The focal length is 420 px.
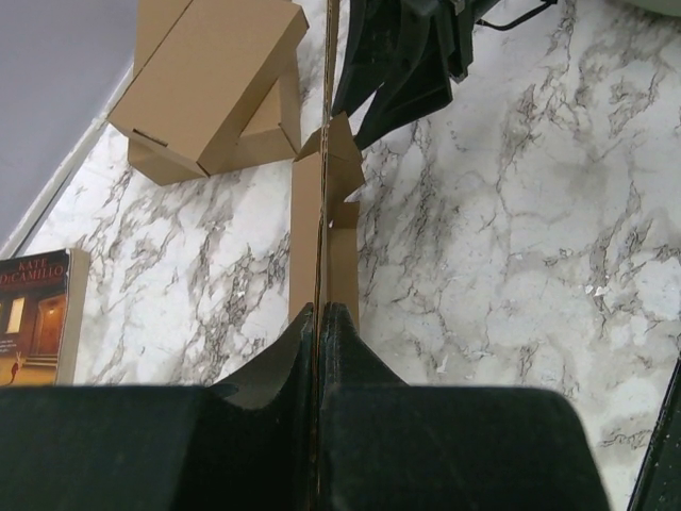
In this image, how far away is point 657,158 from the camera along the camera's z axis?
40.7cm

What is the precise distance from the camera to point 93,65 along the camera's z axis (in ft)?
1.831

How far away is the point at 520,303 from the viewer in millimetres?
394

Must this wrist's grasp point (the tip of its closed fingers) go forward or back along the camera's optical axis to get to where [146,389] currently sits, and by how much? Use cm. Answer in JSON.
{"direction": "back", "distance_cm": 11.5}

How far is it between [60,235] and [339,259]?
37.5 cm

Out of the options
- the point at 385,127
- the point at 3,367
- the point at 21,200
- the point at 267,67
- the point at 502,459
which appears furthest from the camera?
the point at 21,200

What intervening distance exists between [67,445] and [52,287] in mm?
555

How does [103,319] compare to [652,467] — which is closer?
[652,467]

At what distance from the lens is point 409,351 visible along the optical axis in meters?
0.402

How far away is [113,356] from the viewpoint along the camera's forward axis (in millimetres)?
464

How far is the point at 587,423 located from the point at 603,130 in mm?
289

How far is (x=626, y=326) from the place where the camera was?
371 mm

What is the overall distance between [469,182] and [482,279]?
0.345 ft

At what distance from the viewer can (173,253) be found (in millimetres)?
486

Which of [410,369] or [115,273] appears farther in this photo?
[115,273]

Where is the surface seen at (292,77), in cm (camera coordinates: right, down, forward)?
(-6.2, -21.8, 49.2)

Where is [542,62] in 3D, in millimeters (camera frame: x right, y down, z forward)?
(221, -222, 462)

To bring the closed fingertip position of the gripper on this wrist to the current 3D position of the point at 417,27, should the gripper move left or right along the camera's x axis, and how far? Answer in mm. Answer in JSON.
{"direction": "right", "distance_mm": 50}

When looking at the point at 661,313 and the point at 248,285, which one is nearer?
the point at 661,313

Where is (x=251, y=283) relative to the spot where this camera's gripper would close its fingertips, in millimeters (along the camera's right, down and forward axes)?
(-94, 6, 306)

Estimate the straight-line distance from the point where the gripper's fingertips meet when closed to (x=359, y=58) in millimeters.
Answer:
226

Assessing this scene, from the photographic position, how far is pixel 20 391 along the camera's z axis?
33 millimetres

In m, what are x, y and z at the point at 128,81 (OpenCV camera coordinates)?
(-0.306, -0.254, 0.584)

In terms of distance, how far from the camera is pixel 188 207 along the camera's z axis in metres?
0.500

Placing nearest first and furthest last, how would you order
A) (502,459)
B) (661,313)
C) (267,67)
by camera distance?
(502,459), (661,313), (267,67)

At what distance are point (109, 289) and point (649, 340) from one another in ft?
1.850

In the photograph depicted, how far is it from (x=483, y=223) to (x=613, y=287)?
13.1 centimetres
